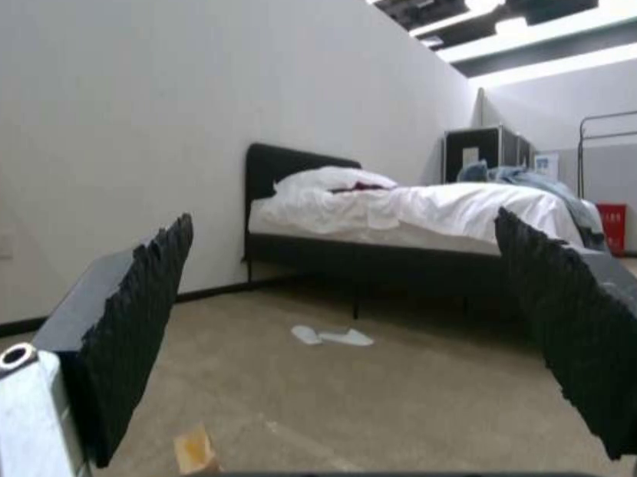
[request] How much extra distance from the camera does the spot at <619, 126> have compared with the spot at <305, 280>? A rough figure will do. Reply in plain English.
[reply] Close to 1.5 m.
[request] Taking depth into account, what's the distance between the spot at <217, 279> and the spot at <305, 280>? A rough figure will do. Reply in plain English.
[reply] It's about 0.9 m.
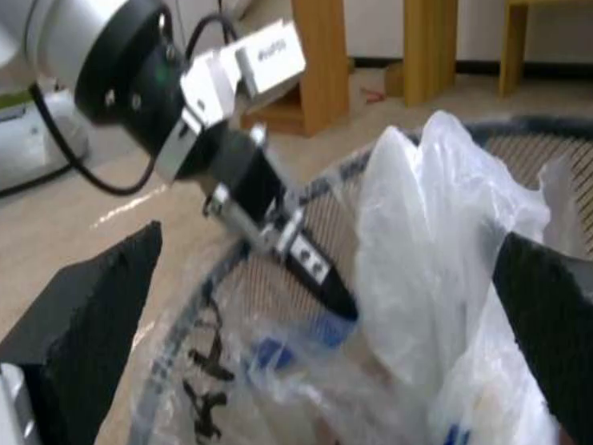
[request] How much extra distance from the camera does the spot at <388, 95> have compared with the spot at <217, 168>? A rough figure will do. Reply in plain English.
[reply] Close to 1.7 m.
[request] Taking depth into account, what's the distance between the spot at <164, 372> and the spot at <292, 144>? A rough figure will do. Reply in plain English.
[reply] It's about 1.4 m.
